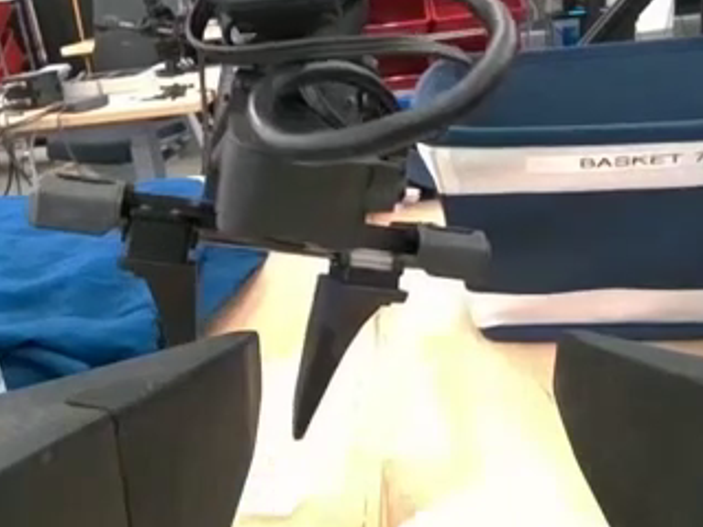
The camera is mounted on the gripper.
Of the spot at pixel (677, 93) and the spot at pixel (251, 495), the shallower in depth is the spot at pixel (251, 495).
From where the picture was taken, the spot at pixel (190, 128) is about 2344mm away.
A straight line from the spot at pixel (251, 495) to the spot at pixel (367, 369) would be 110mm long.
Measured from the camera, the spot at pixel (249, 66) is 225mm away.
The estimated depth of the spot at pixel (67, 104) from the camera is 1915mm.
Measured from the camera, the spot at pixel (367, 369) is 418mm away.
The 3D distance between the spot at pixel (677, 93) and the spot at pixel (67, 104) comes to 1725mm.
From the spot at pixel (190, 128) to the spot at pixel (249, 66) it is 2212mm.
